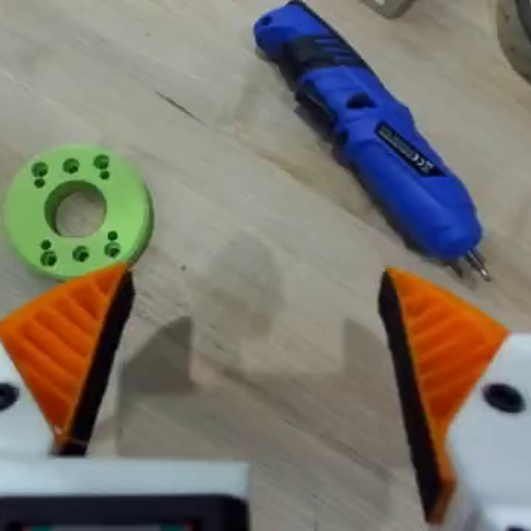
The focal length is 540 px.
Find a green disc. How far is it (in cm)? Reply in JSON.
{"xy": [70, 168], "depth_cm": 34.5}
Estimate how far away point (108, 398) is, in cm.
33.2
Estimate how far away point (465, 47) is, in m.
0.40
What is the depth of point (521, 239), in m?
0.37
